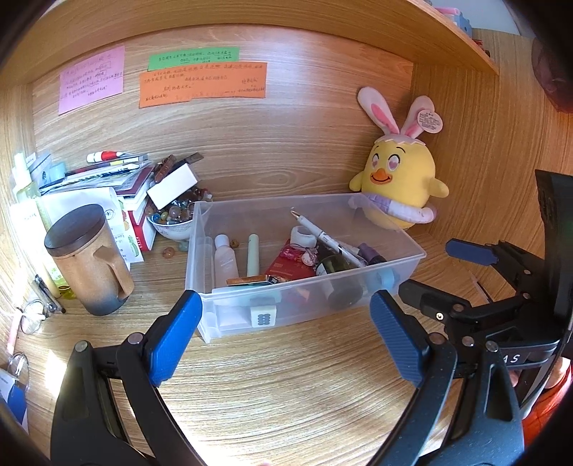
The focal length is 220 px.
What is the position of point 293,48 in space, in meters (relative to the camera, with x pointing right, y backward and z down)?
(0.011, -0.273, -0.306)

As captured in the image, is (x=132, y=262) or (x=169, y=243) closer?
(x=132, y=262)

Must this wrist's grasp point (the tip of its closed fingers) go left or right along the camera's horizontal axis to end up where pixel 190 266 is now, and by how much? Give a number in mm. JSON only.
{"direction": "left", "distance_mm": 86}

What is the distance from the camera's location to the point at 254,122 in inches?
13.25

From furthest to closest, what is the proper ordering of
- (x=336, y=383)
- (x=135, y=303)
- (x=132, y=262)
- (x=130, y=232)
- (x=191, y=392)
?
(x=132, y=262)
(x=130, y=232)
(x=135, y=303)
(x=336, y=383)
(x=191, y=392)

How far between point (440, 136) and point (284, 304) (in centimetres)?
41.9

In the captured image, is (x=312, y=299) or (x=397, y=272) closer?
(x=312, y=299)

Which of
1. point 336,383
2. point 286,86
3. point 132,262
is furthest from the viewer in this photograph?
point 286,86

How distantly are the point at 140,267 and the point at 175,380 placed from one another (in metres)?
0.18

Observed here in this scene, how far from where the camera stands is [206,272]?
10.27 inches

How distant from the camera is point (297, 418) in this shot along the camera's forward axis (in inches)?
5.55

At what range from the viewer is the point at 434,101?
309 mm

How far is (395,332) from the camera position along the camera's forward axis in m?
0.08

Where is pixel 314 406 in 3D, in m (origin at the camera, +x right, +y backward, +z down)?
(0.025, -0.151, 0.158)

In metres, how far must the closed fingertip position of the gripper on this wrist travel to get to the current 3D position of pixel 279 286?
0.05

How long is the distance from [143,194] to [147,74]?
0.20m

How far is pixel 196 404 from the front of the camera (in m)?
0.14

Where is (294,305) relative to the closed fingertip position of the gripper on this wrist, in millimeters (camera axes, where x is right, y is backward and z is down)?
(8, -71, 36)

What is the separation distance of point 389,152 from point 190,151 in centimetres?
34.3

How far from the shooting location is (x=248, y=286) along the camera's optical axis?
0.22m

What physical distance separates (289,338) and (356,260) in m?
0.14

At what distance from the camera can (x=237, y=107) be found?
314mm

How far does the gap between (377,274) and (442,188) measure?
19.7cm

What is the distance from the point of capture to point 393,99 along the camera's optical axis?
1.209ft

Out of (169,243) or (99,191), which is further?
(169,243)

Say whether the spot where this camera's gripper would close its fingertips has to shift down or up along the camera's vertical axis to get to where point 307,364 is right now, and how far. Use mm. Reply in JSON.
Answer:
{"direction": "down", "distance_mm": 97}

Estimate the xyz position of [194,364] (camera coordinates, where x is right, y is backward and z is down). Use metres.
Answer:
(-0.091, -0.175, 0.132)
